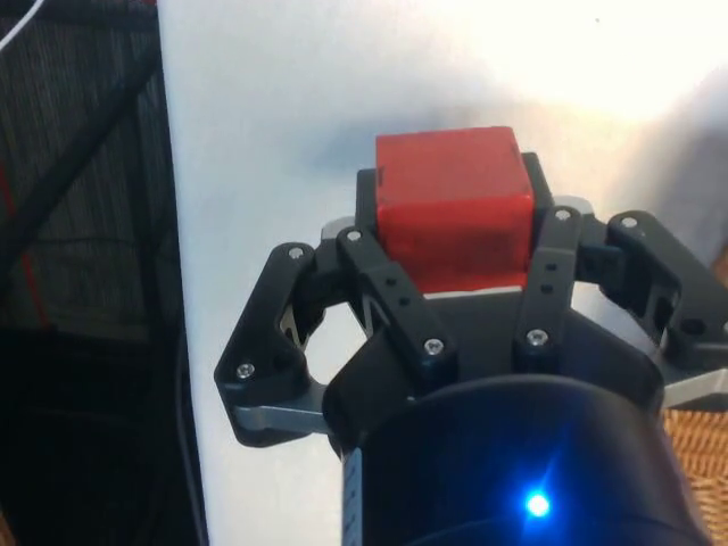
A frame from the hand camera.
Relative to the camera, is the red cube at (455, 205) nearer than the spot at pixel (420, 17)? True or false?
true
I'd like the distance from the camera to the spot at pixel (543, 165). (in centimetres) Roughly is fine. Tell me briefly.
The spot at pixel (543, 165) appears at a camera distance of 30 cm.
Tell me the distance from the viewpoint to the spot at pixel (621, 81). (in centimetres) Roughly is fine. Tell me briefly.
The camera is separated from the spot at pixel (621, 81) by 28 cm.
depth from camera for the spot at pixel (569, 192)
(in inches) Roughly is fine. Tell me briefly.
Seen from the camera, the spot at pixel (569, 192) lies at a depth of 12 in.
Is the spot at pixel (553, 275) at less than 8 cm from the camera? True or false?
false
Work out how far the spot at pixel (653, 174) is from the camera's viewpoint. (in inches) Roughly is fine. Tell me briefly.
Measured from the camera, the spot at pixel (653, 174) is 12 in away.
